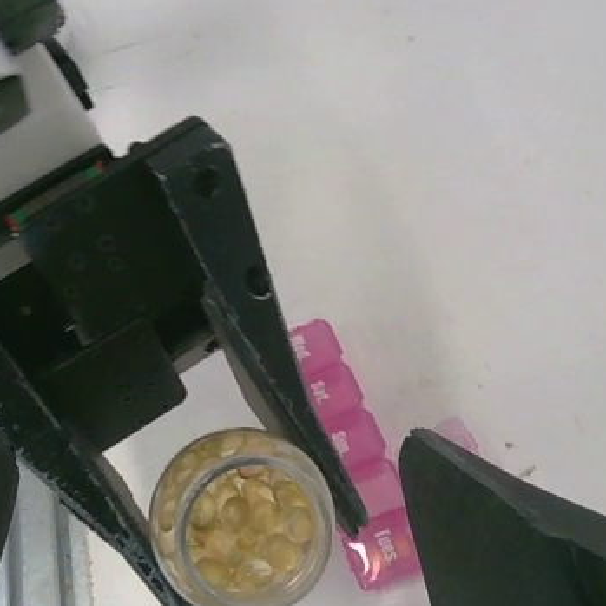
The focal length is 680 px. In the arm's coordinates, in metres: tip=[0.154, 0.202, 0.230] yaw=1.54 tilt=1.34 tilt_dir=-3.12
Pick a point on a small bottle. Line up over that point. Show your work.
Small bottle: pixel (242, 504)
Spot straight below the gripper: (221, 460)
Offset right in the picture ≈ 0.004 m
Offset up in the picture ≈ -0.010 m
Picture right, in the arm's axes = (cos(yaw), sin(yaw)) = (cos(1.54), sin(1.54)) = (0.031, 1.000)
Picture up, in the arm's axes = (-sin(yaw), cos(yaw)) = (-1.000, 0.031)
Move = offset right × picture right + offset up × picture up = 0.004 × (0.031, 1.000) + (-0.010) × (-1.000, 0.031) = (0.010, 0.004) m
Target = tip + move = (0.154, 0.202) + (0.010, 0.004) = (0.164, 0.206) m
Distance to move = √(0.010² + 0.004²) = 0.011 m
Lined up before the move (within 0.02 m)? 0.011 < 0.02, so yes
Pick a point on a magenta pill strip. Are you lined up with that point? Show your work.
Magenta pill strip: pixel (381, 556)
Spot straight below the gripper: (221, 460)
Offset right in the picture ≈ 0.038 m
Offset up in the picture ≈ 0.007 m (measured in the arm's xy plane; from this camera angle, the point appears below the landing spot)
Picture right, in the arm's axes = (cos(yaw), sin(yaw)) = (cos(1.54), sin(1.54)) = (0.031, 1.000)
Picture up, in the arm's axes = (-sin(yaw), cos(yaw)) = (-1.000, 0.031)
Move = offset right × picture right + offset up × picture up = 0.038 × (0.031, 1.000) + 0.007 × (-1.000, 0.031) = (-0.006, 0.038) m
Target = tip + move = (0.154, 0.202) + (-0.006, 0.038) = (0.148, 0.240) m
Distance to move = √((-0.006)² + 0.038²) = 0.038 m
Lined up (within 0.02 m)? 0.038 ≥ 0.02, so no
